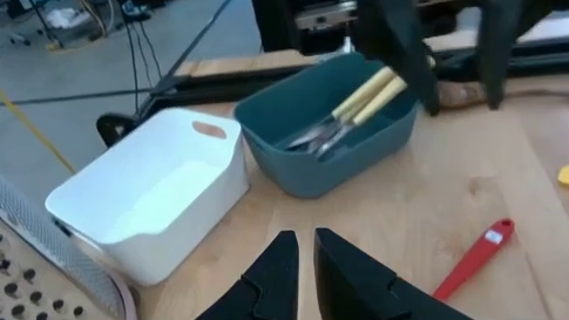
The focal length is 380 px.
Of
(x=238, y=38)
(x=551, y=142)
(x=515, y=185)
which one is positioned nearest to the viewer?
(x=515, y=185)

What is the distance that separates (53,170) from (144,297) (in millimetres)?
2181

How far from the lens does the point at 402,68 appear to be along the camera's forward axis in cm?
21.0

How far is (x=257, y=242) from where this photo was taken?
1.294ft

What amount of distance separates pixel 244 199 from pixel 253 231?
0.174 feet

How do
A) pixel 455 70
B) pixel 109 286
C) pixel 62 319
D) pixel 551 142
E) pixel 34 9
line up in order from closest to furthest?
pixel 62 319 < pixel 109 286 < pixel 551 142 < pixel 455 70 < pixel 34 9

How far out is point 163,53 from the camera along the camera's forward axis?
326.2 cm

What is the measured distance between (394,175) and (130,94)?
269.2 cm

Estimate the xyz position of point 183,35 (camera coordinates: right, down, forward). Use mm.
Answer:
(-938, -1149, 3514)

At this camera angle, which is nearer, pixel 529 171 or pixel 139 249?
pixel 139 249

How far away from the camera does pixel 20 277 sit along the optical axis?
0.769 ft

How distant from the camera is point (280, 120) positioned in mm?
512

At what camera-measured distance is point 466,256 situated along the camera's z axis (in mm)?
330

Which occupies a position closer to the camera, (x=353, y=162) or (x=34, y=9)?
(x=353, y=162)

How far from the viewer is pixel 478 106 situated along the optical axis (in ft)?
1.671

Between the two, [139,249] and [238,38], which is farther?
[238,38]

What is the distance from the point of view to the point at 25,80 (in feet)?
11.204

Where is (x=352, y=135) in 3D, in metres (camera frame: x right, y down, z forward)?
(0.086, -0.031, 0.492)

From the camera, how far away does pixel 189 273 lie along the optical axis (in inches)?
14.84

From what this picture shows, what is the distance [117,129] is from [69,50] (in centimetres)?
393.7

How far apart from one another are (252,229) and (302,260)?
0.235 feet

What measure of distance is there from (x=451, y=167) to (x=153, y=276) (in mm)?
338

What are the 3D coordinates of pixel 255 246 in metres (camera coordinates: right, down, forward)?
(-0.031, 0.090, 0.391)
